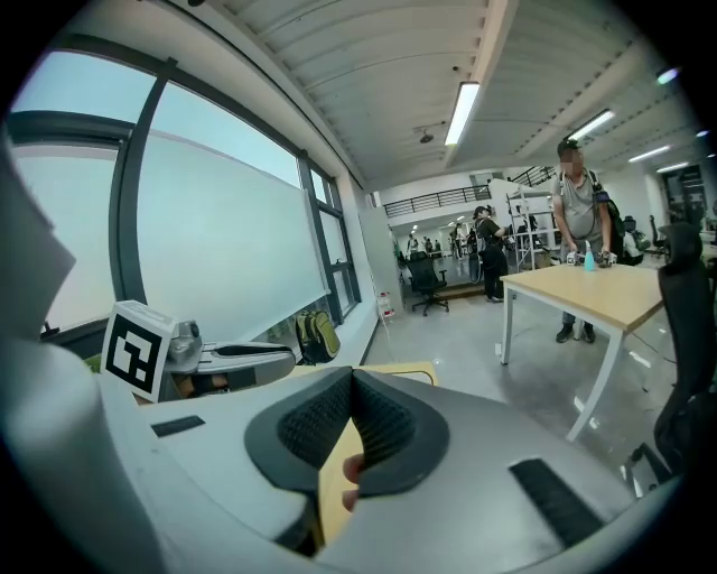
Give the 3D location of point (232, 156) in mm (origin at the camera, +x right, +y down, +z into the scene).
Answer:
(-910, -976, 902)

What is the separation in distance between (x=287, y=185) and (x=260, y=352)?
1807mm

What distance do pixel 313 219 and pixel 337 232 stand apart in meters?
0.733

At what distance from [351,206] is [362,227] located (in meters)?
0.387

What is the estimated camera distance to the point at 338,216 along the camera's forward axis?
8.341 ft

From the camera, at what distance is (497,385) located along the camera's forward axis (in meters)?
0.942

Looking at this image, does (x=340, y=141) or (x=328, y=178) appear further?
(x=328, y=178)

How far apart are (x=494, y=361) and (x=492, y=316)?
97.2cm

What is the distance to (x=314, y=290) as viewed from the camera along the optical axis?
1.719 metres

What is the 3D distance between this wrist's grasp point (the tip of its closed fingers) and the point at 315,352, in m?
1.198

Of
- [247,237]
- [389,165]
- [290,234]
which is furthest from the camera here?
[389,165]

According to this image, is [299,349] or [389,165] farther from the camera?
[389,165]

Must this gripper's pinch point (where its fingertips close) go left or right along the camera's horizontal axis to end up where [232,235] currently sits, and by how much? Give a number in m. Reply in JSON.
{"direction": "left", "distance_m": 0.763}

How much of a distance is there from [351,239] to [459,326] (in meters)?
2.044

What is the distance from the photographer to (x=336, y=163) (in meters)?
2.181

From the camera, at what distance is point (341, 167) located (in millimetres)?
2322

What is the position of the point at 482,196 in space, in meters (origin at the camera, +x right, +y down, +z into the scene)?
(3.850, -2.741, 4.034)

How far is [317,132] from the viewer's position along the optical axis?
152.2cm

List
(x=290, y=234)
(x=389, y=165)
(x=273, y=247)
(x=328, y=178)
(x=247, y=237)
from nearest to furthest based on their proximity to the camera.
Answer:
1. (x=247, y=237)
2. (x=273, y=247)
3. (x=290, y=234)
4. (x=328, y=178)
5. (x=389, y=165)

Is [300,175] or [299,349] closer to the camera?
[299,349]

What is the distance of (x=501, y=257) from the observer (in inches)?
81.46

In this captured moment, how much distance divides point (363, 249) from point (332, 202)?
939 mm

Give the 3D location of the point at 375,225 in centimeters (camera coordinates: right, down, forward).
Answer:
(33.3, -97.4, 257.4)

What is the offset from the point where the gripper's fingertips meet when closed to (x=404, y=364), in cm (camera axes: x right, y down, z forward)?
(16.5, 19.1, 38.6)

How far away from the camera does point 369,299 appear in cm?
274.9

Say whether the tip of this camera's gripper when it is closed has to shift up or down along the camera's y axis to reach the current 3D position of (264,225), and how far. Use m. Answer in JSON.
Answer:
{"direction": "up", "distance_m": 0.533}

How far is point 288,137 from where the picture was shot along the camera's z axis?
4.698 feet
